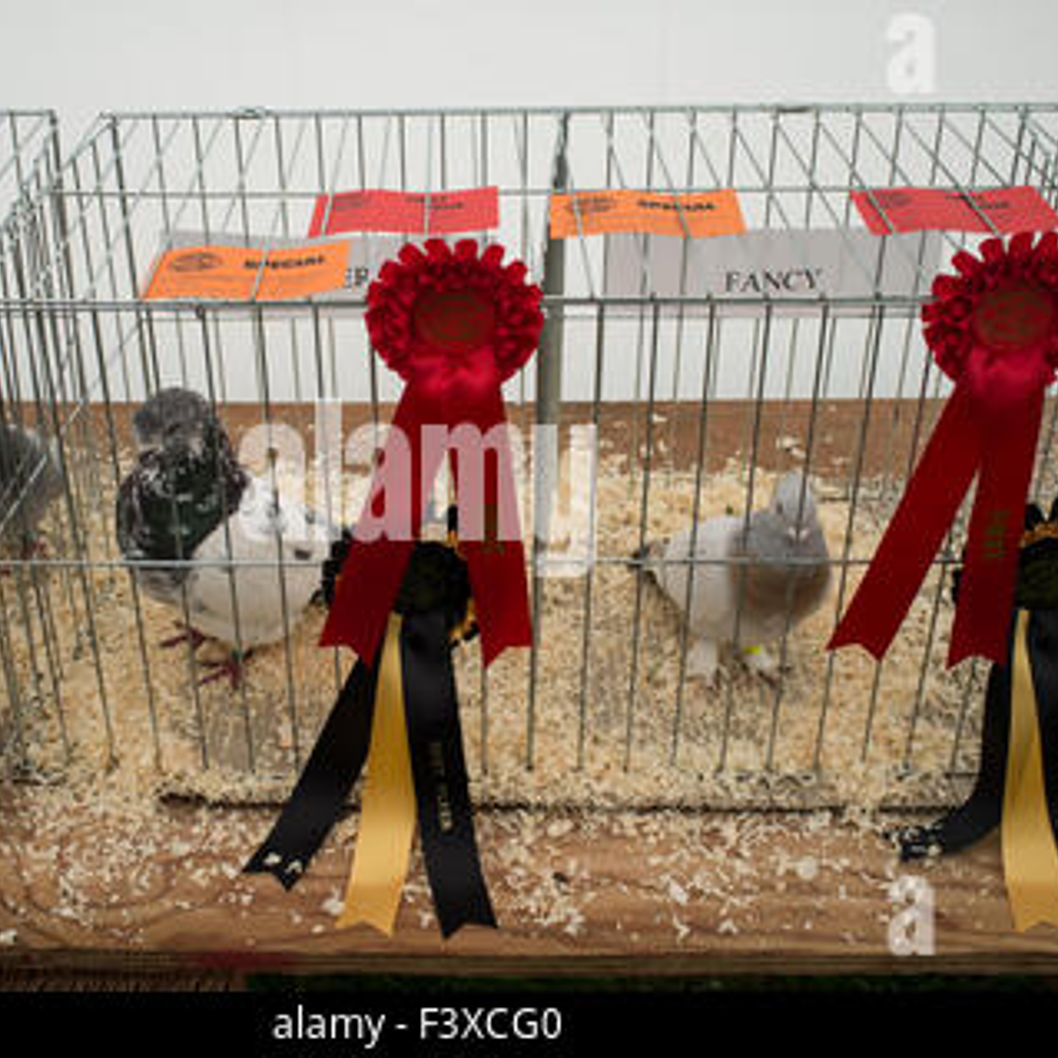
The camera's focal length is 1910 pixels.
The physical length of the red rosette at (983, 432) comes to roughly 0.25 m.
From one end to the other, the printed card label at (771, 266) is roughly 0.22 m.
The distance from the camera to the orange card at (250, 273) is 1.09 m.
